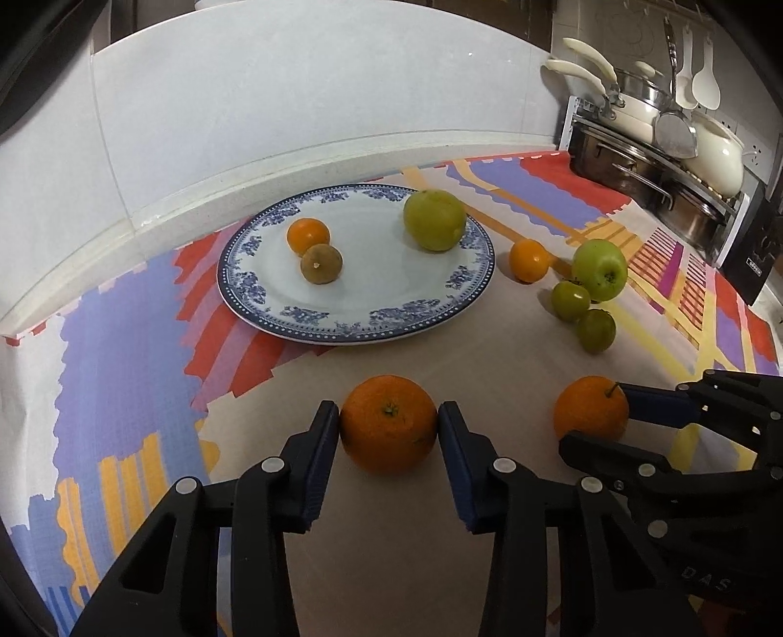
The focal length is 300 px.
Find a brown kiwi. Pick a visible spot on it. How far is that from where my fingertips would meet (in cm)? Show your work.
Where the fingertips would meet: at (387, 411), depth ≈ 13.1 cm
Brown kiwi: at (322, 261), depth ≈ 19.4 cm
Ahead = object depth − fingertip depth = 19.4 − 13.1 = 6.3 cm
Right of the fingertips ≈ -4.3 cm
Down from the fingertips ≈ -8.2 cm
Total distance = √(ahead² + right² + down²) = √(6.3² + (-4.3)² + (-8.2)²) = 11.2 cm
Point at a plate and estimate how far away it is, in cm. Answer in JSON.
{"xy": [395, 288], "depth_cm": 20.2}
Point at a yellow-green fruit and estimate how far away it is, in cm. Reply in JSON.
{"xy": [433, 215], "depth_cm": 20.5}
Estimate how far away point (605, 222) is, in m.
0.317
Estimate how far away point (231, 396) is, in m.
0.148
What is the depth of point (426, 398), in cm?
11.8
